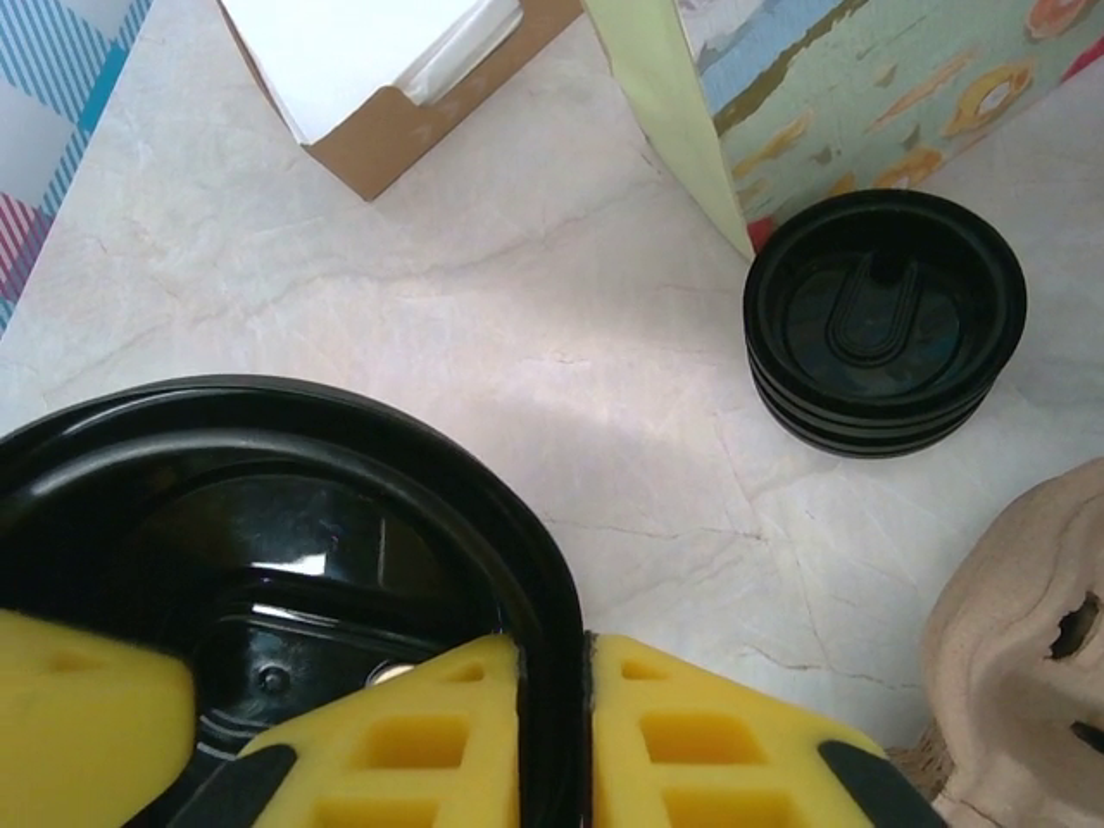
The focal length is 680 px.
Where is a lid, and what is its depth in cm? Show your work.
Position in the image: (887, 297)
Endpoints: (884, 190), (884, 454)
Size in the image = 454 - 190 = 264 px
Actual size ≈ 9.6 cm
Depth = focal length · actual size / size in the image = 680 · 9.6 / 264 = 24.7 cm
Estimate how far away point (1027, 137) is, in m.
0.283
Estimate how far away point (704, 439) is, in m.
0.309
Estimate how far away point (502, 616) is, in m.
0.085
